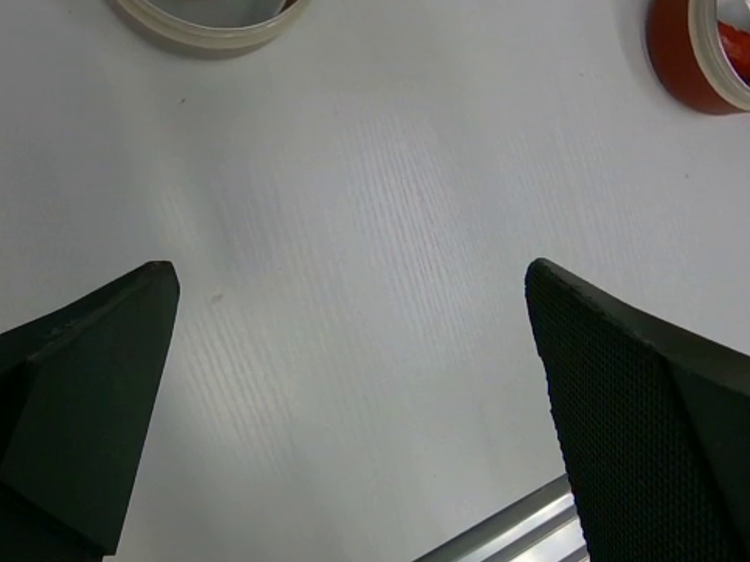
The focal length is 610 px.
How far in the gripper's pointing direction does the shallow round cream-rimmed metal tin at pixel x=225, y=6 lie beyond the fingertips? (in inches) Tell me briefly. About 8.1 inches.
Left or right: where is the shallow round cream-rimmed metal tin at pixel x=225, y=6 relative to the jaws? Tell me briefly. That's left.
